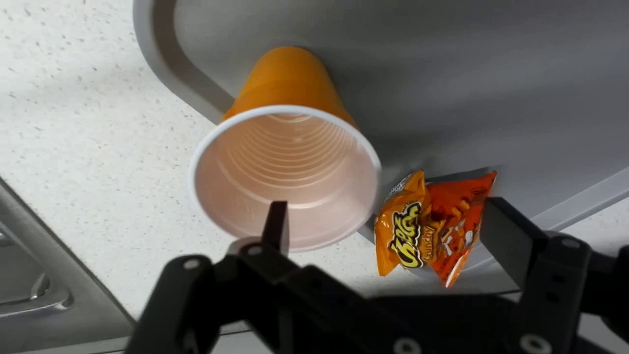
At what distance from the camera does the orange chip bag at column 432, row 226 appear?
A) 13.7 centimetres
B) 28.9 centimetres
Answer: B
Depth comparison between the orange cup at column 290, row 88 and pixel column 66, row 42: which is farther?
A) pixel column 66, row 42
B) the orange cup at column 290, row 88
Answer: A
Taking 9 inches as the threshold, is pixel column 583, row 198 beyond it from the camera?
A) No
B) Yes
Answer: B
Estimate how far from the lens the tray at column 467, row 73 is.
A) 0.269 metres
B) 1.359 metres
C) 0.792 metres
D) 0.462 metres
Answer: A
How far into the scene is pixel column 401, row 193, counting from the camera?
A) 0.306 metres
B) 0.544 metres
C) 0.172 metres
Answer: A
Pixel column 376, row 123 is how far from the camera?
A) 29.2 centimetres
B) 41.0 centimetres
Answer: A
